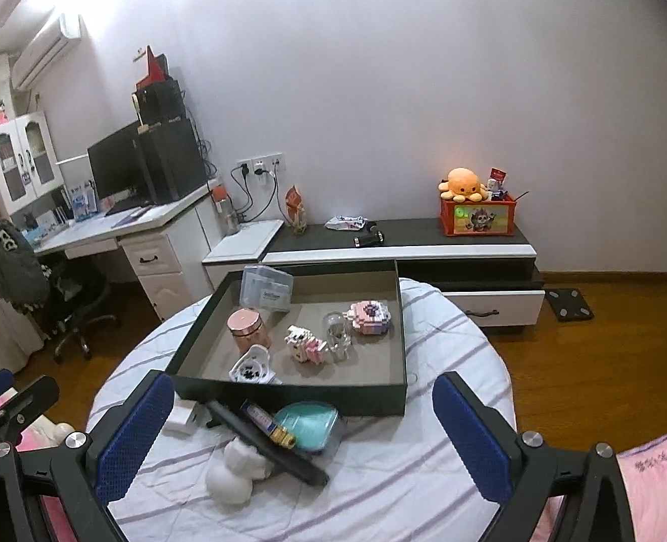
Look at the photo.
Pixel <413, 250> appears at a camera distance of one hundred twenty-one centimetres.
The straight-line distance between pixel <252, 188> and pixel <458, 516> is one hundred fifty-eight centimetres.
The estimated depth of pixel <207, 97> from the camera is one hundred thirty centimetres.
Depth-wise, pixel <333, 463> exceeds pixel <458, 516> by seven centimetres.
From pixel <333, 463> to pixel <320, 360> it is fourteen centimetres.
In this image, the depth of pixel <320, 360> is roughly thirty-seven centimetres.
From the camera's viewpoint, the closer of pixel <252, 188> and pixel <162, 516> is pixel <162, 516>.
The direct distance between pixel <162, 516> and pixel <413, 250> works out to one hundred seventeen centimetres.
